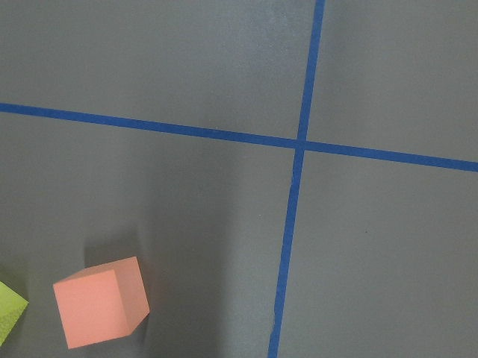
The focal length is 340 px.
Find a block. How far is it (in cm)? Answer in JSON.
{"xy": [101, 301], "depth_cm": 31.1}
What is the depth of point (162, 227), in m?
0.378
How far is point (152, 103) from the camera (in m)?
0.383
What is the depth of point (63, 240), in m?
0.383
